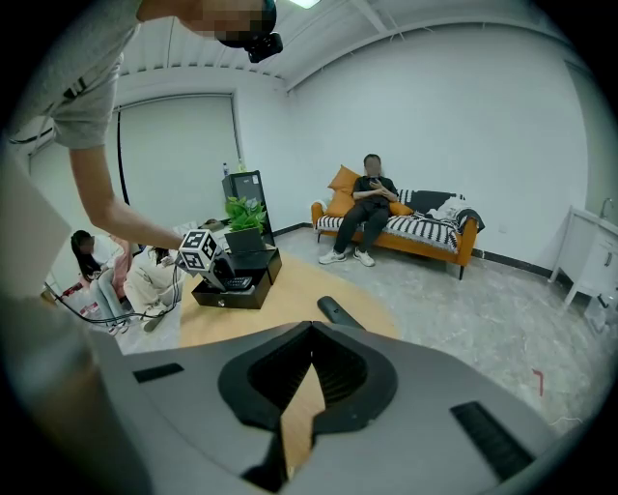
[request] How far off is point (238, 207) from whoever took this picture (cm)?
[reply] Depth: 67cm.
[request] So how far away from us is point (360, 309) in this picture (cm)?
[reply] I'd say 34cm.
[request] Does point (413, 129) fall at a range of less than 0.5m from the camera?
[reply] no
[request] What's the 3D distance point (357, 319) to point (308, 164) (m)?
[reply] roughly 2.72m
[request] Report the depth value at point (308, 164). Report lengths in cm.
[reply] About 243cm.
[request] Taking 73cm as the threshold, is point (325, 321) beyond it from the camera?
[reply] no
